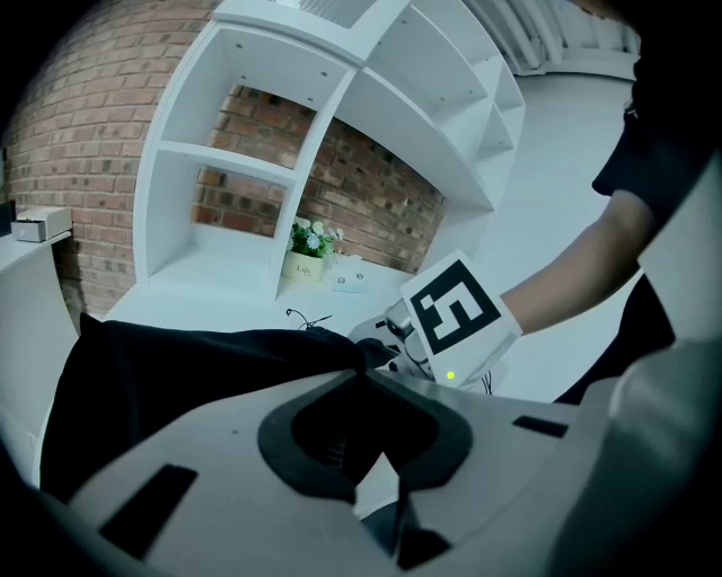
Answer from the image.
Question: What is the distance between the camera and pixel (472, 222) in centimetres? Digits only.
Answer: 66.6

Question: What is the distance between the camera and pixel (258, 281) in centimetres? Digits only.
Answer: 38.2

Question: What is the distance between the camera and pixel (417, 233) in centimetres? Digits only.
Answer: 85.5

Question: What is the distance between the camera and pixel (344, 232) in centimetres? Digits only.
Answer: 67.6

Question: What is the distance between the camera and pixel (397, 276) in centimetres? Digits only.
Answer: 82.0

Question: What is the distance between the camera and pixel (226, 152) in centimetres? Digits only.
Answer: 18.4

